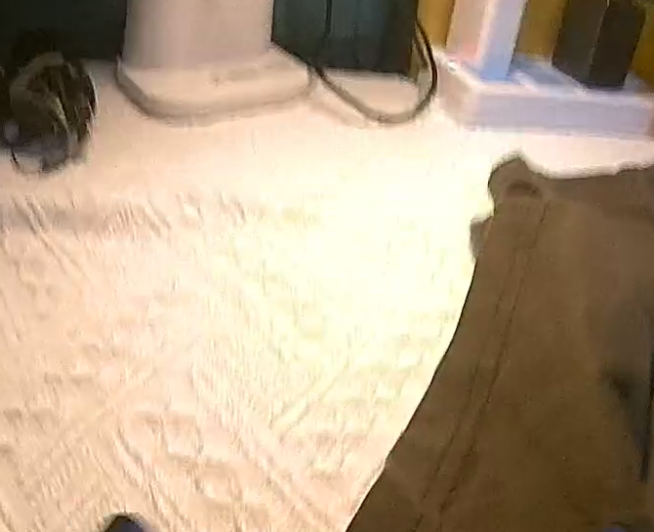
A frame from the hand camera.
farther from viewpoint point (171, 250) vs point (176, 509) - point (171, 250)
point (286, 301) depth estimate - 20.5 cm
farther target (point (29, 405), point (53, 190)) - point (53, 190)
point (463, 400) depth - 17.3 cm
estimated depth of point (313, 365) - 18.4 cm
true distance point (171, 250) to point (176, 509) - 10.6 cm
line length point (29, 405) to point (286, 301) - 9.2 cm
